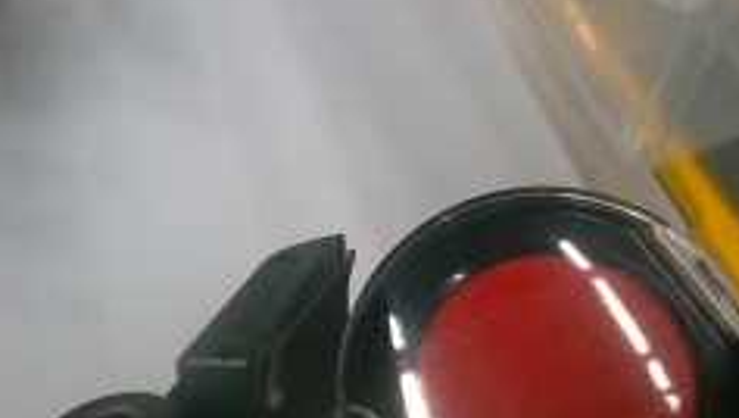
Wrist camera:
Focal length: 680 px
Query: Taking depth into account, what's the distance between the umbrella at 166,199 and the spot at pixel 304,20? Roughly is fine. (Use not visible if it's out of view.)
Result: not visible
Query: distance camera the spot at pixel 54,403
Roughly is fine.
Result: 28 cm
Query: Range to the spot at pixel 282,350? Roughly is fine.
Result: 7 cm
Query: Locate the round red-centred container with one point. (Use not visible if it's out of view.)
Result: 556,397
